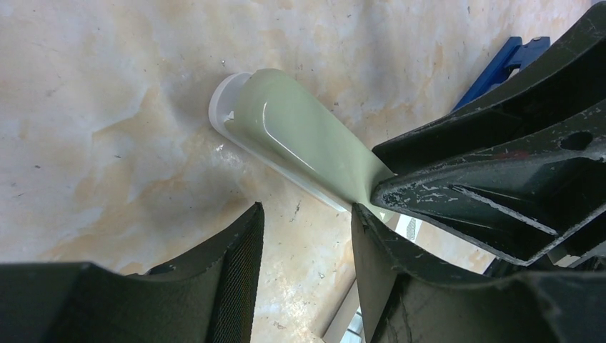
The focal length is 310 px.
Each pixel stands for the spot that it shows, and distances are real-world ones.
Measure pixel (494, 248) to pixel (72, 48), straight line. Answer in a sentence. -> The direct distance between pixel (494, 248) and pixel (72, 48) works out to 18.9 centimeters.
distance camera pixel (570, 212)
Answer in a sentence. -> In this image, the depth of pixel (570, 212) is roughly 12.8 centimeters.
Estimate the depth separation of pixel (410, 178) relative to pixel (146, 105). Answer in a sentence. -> Along the optical axis, pixel (410, 178) is offset behind pixel (146, 105) by 2.1 centimeters.
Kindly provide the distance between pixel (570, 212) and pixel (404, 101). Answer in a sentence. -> Pixel (404, 101) lies at a distance from pixel (570, 212) of about 12.2 centimeters.
